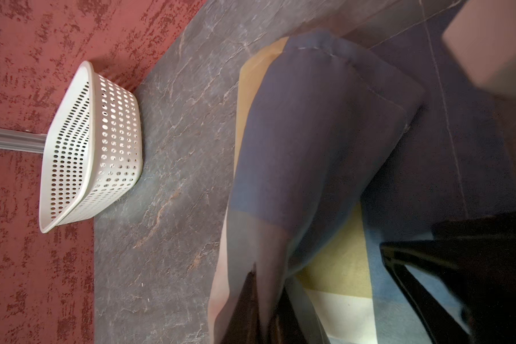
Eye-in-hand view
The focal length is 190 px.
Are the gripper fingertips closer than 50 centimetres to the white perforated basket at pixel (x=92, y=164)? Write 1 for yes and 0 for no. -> 1
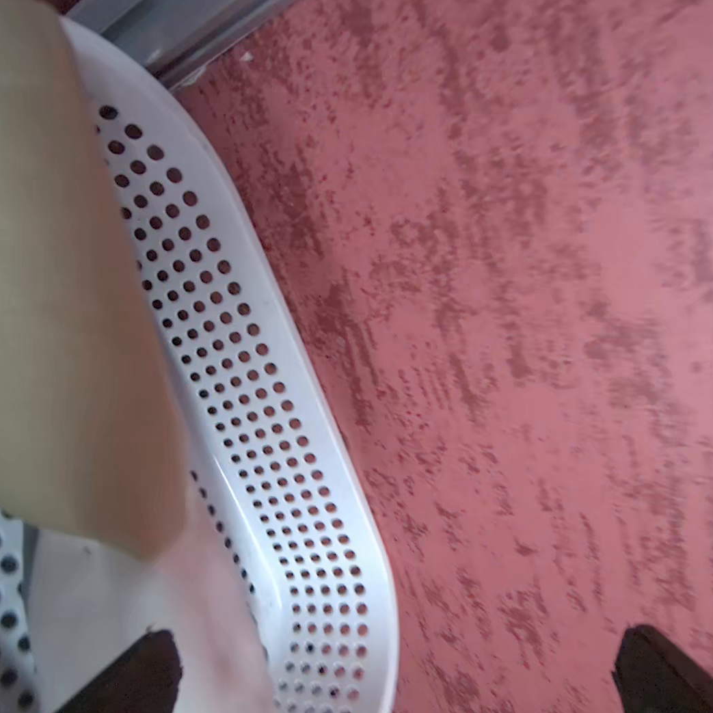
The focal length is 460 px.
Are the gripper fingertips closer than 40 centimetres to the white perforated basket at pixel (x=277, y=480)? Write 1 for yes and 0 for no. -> 1
